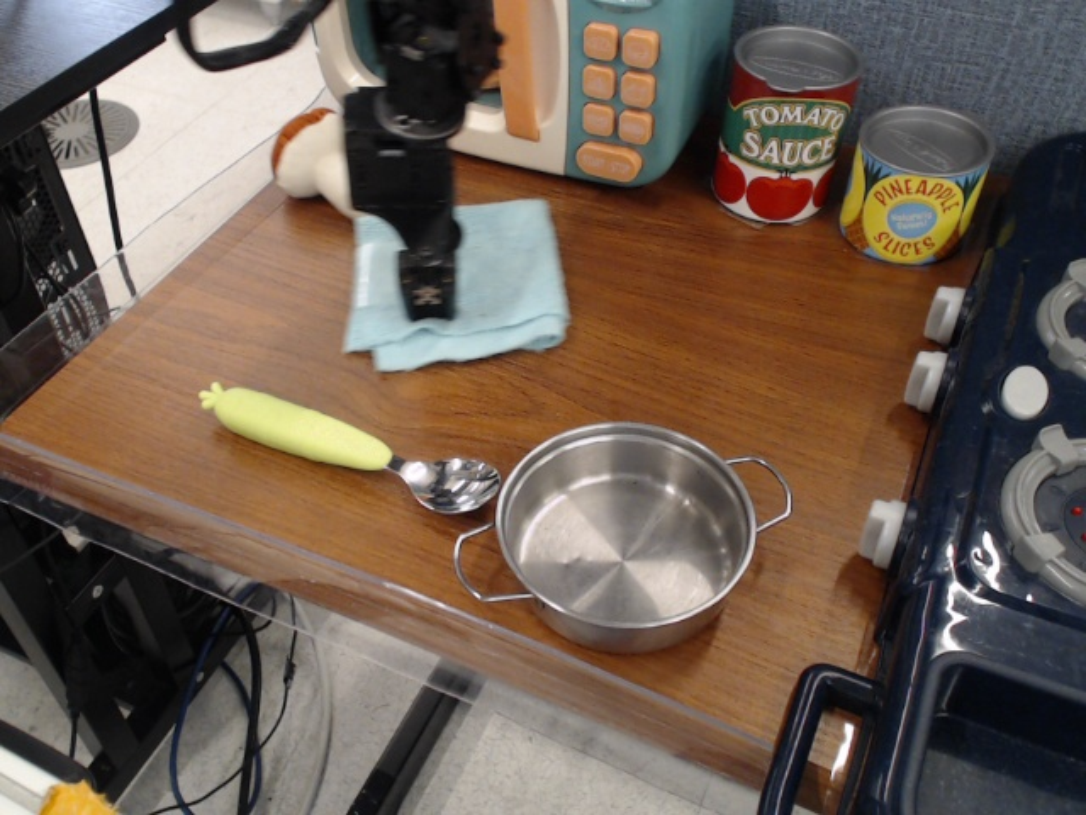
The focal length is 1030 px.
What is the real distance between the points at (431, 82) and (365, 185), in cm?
6.3
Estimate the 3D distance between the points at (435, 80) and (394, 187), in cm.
6.1
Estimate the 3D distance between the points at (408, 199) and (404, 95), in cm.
5.2
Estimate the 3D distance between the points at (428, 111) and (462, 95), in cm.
1.6
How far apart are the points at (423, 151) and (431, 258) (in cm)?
4.7
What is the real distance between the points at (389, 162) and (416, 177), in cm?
1.5
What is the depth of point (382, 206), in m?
0.48
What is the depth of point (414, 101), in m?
0.44
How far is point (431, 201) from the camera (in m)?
0.48
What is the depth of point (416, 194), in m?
0.48
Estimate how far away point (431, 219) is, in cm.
47.6
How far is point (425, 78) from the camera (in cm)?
43.0
